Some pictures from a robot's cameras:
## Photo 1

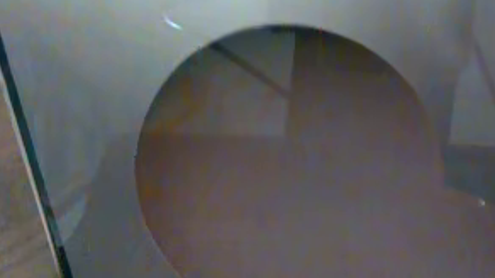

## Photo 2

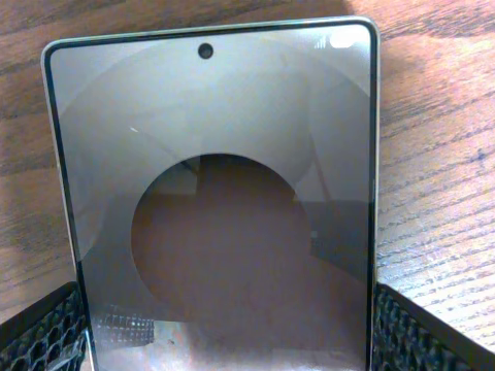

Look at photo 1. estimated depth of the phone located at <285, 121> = 0.087 m
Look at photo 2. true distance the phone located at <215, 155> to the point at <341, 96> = 0.032 m
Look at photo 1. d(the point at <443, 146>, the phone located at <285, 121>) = 0.025 m
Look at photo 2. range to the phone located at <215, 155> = 0.080 m
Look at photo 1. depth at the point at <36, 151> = 0.095 m
